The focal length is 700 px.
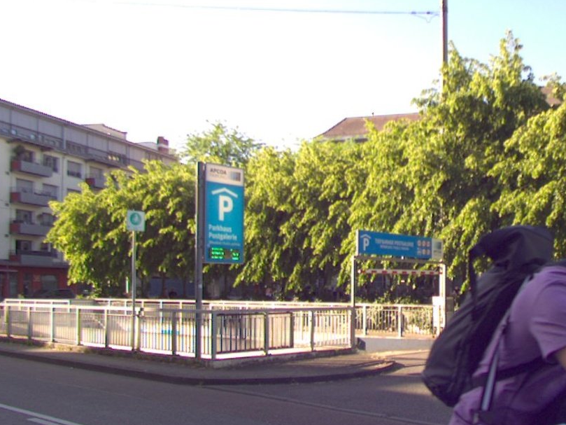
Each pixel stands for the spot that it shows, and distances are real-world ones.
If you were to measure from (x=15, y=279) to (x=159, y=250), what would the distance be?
39.3 m

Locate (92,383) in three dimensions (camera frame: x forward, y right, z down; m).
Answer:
(12.64, -3.31, 2.94)

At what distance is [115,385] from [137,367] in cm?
191

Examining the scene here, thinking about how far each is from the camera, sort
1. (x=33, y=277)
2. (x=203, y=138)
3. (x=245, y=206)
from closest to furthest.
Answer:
(x=245, y=206) → (x=203, y=138) → (x=33, y=277)

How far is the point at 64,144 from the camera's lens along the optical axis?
75.5 meters

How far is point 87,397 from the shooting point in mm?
10788

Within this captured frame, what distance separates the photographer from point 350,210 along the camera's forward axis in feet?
87.3

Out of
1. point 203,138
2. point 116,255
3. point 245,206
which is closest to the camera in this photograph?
point 245,206

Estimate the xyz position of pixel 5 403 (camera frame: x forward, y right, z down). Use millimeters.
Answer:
(10024, -3768, 2580)

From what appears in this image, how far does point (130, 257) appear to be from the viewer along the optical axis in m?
33.9

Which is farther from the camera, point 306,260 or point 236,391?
point 306,260

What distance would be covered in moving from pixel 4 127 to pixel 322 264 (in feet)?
164

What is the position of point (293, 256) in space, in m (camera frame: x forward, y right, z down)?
(28.67, 0.48, 1.76)

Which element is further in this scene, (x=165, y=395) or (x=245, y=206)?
(x=245, y=206)

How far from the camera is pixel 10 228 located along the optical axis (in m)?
68.2

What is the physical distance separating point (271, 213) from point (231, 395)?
18.9 m

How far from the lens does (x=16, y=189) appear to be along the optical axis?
230 feet

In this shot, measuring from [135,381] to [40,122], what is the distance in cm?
6394

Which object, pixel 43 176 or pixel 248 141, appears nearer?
pixel 248 141

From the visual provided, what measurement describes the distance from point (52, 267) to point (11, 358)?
55389 mm

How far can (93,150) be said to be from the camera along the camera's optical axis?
261 ft

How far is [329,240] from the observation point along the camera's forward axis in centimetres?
2630

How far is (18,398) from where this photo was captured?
1075cm
